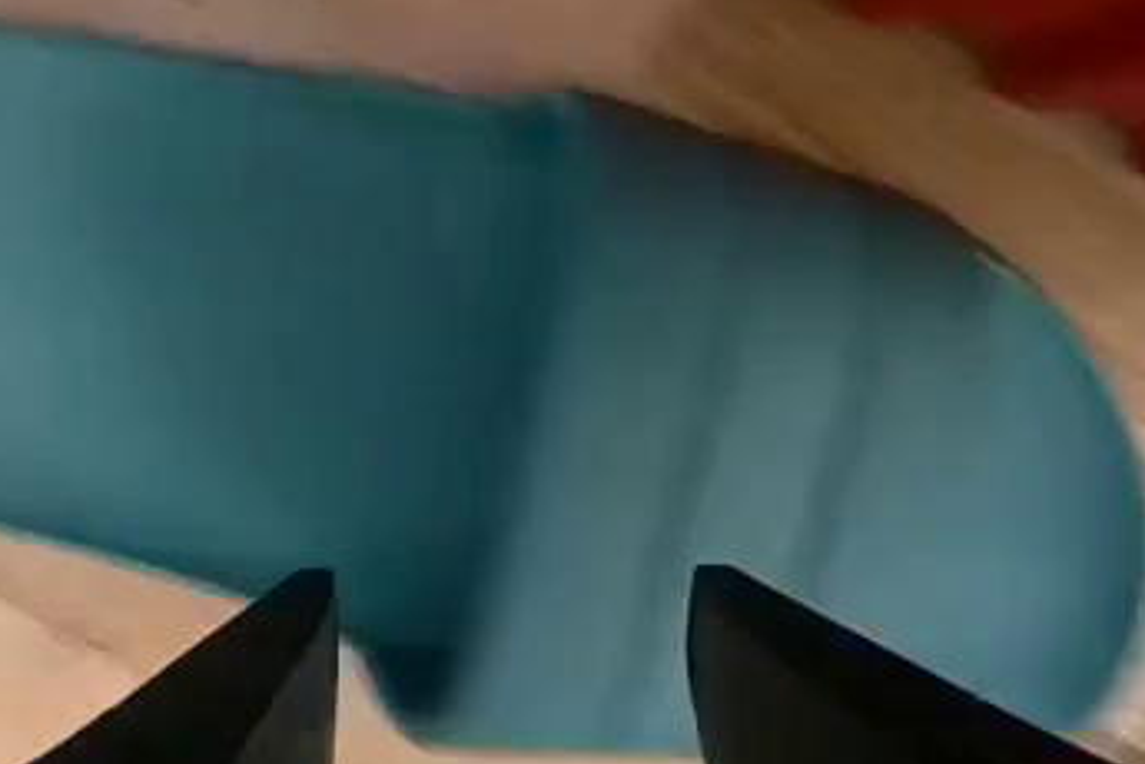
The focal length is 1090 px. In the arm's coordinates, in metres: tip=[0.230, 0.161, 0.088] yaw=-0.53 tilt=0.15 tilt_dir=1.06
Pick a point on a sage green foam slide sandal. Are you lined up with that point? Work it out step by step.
Sage green foam slide sandal: at (406, 396)
Going straight down, the gripper lands at: (483, 423)
Offset right in the image ≈ -0.014 m
Offset up in the image ≈ 0.004 m
Image right, in the arm's axes = (cos(yaw), sin(yaw)) = (cos(-0.53), sin(-0.53)) = (0.863, -0.506)
Image up, in the arm's axes = (-sin(yaw), cos(yaw)) = (0.506, 0.863)
Move = offset right × image right + offset up × image up = -0.014 × (0.863, -0.506) + 0.004 × (0.506, 0.863) = (-0.010, 0.011) m
New position = tip + move = (0.230, 0.161) + (-0.010, 0.011) = (0.220, 0.172) m
Distance to move = √((-0.010)² + 0.011²) = 0.015 m
Lined up (within 0.02 m)? 0.015 < 0.02, so yes
